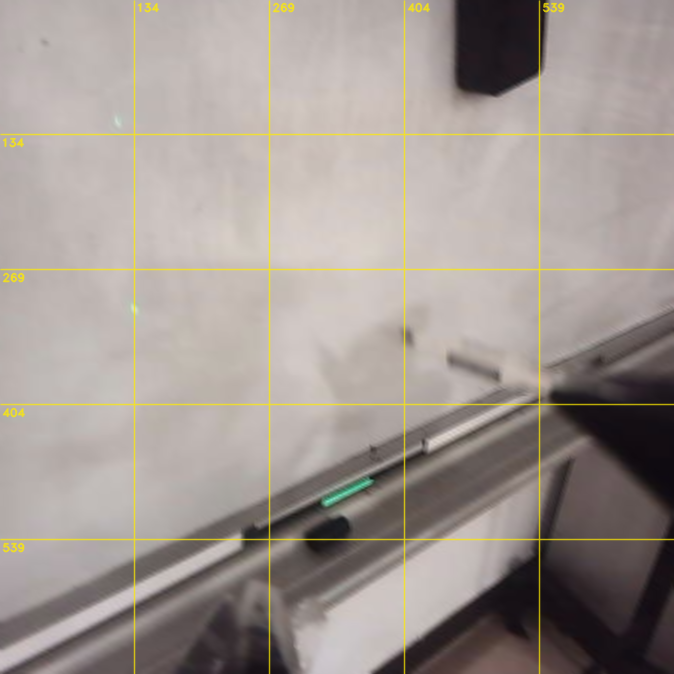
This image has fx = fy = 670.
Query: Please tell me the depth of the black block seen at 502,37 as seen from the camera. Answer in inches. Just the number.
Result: 15.0
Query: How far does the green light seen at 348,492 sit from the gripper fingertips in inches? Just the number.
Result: 17.2
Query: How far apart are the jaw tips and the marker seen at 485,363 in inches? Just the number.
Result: 10.9
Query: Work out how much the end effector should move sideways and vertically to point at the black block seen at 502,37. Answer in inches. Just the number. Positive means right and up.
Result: (4.6, 1.9)
